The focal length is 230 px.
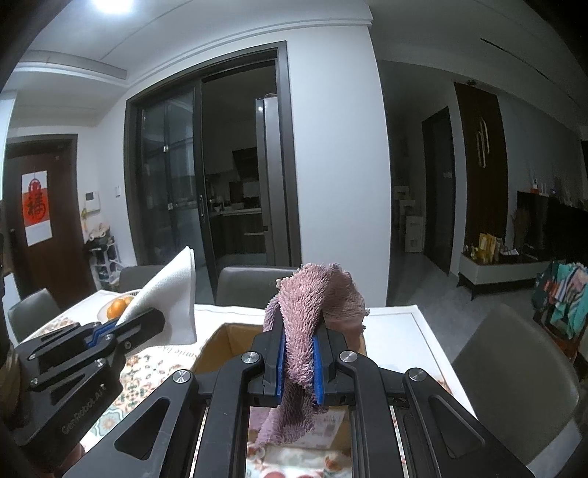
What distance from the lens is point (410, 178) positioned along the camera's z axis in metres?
3.234

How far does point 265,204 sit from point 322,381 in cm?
168.4

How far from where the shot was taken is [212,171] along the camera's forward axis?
351.6 centimetres

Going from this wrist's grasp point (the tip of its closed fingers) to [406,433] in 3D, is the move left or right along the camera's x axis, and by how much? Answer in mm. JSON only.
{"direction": "right", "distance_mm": 35}

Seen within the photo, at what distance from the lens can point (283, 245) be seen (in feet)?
5.300

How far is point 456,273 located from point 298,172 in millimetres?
2116

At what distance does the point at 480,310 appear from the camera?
1564 millimetres

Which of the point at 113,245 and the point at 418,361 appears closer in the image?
the point at 418,361

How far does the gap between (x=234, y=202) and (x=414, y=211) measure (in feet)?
9.912

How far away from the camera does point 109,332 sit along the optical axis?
9.4 centimetres

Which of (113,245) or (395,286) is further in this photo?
(395,286)

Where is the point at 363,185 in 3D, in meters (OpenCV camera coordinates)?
(0.404, -0.411, 1.297)

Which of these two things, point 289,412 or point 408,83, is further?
point 408,83

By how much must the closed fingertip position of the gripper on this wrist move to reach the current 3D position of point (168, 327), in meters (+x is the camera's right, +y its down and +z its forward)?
(-0.094, 0.017, 0.011)

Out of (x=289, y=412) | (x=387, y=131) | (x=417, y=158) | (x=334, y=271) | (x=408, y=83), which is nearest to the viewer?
(x=289, y=412)

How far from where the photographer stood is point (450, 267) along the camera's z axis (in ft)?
7.573

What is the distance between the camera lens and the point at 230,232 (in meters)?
3.581

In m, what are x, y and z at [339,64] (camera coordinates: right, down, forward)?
(0.274, -1.218, 1.067)

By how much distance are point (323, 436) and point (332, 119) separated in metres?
1.449

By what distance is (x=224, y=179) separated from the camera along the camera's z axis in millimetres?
3633

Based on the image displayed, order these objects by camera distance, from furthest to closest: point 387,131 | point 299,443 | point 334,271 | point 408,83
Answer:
point 408,83, point 387,131, point 299,443, point 334,271

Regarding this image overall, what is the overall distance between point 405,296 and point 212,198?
340.7cm

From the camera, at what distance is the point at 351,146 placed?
123.5 cm

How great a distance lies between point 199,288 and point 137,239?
77.0cm

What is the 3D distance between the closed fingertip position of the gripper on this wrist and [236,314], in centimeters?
59.1

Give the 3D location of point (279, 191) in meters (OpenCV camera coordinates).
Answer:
(-0.124, -0.427, 1.519)

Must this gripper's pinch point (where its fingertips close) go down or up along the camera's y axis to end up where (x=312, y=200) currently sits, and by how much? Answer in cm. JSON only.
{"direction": "up", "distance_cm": 36.3}
